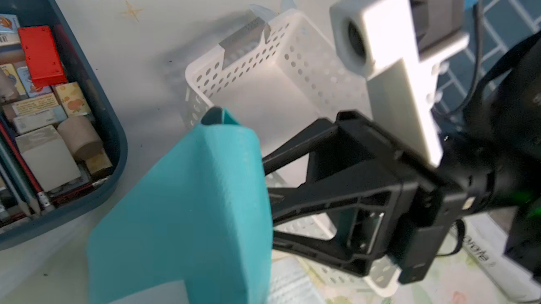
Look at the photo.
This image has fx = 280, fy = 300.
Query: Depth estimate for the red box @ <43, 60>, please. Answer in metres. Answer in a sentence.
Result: The distance between the lens and the red box @ <43, 60> is 0.284m.
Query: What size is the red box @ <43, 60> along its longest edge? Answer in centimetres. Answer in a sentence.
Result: The length of the red box @ <43, 60> is about 6.4cm.
